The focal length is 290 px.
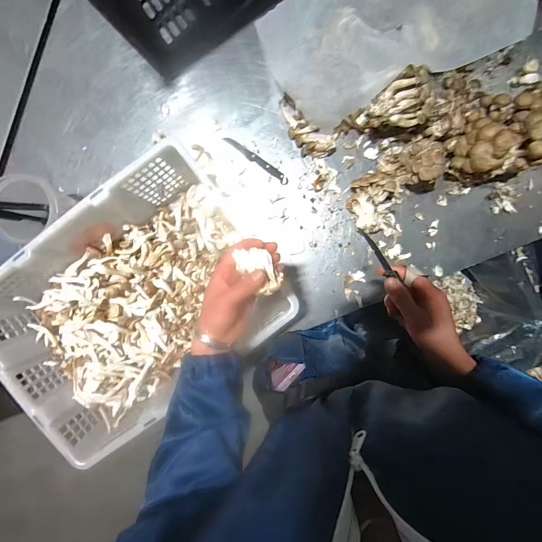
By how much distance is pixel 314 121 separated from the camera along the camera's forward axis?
0.582 meters

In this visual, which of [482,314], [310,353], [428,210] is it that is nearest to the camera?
[310,353]

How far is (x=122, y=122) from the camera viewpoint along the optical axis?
63.0 cm

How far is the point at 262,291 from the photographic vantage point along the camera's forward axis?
36.8cm

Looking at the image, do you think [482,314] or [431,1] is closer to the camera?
[431,1]

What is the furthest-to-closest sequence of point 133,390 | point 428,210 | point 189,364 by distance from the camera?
point 428,210
point 133,390
point 189,364

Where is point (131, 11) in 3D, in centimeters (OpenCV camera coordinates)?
(-29.8, -55.5, 61.6)

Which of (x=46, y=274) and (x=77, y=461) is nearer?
(x=77, y=461)

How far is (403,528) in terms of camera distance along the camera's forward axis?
6.55 inches

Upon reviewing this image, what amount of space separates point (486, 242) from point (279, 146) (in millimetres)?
486

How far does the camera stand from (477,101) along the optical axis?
58.0 centimetres

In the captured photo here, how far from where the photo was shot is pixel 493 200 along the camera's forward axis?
1.995 feet

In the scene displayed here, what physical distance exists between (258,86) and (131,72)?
10.81 inches

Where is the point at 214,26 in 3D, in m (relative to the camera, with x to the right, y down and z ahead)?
(-0.120, -0.523, 0.616)

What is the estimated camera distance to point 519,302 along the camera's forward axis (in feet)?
2.788

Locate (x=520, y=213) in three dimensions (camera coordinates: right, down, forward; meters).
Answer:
(0.521, -0.121, 0.602)

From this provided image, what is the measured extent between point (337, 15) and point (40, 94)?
2.117ft

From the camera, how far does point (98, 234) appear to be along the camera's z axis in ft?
1.836

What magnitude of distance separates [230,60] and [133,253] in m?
0.467

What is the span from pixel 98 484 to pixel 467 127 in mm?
1934

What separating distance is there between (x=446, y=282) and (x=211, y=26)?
100.5 cm

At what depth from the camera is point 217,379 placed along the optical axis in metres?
0.357

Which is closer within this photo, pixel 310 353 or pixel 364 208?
pixel 310 353
